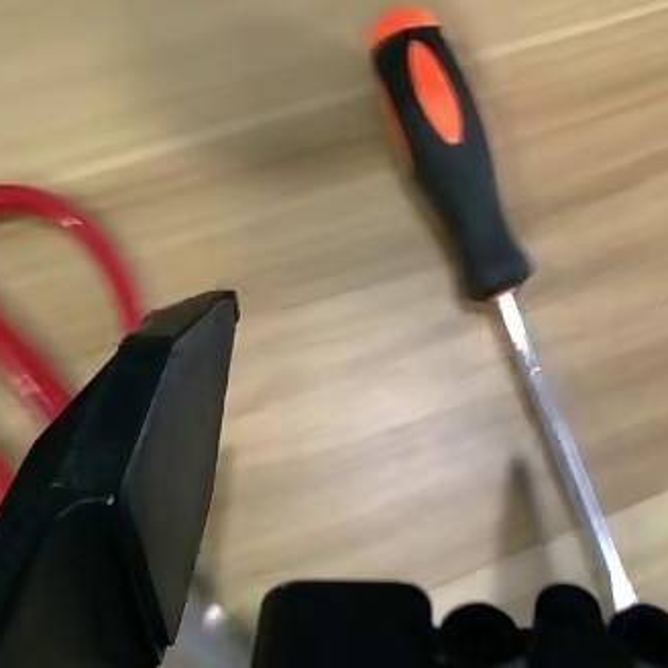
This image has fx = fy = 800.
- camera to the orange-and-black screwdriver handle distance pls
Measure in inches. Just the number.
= 8.6
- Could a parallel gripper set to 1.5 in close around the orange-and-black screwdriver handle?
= yes
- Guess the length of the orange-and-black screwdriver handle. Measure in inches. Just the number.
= 3.4
